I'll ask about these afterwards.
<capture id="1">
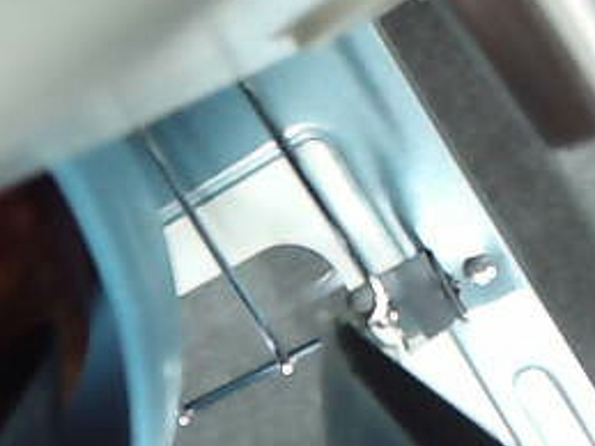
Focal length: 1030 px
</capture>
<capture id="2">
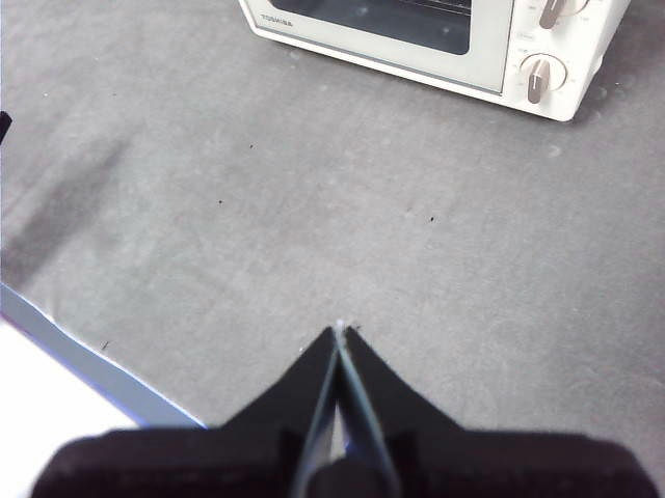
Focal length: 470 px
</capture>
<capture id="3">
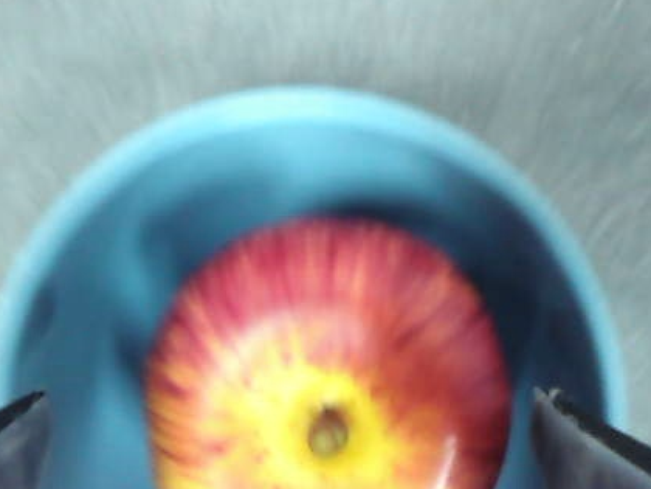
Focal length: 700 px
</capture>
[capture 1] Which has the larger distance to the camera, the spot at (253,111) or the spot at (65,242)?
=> The spot at (253,111).
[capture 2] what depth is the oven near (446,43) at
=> 16.5 in.
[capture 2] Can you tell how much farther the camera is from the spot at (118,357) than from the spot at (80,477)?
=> 15.2 in.
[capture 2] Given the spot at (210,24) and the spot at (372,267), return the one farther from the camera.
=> The spot at (210,24).
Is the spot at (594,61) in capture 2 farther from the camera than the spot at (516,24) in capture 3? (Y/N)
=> Y.
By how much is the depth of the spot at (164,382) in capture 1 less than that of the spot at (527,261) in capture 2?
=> 10.5 in.
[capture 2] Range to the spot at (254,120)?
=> 20.7 in.
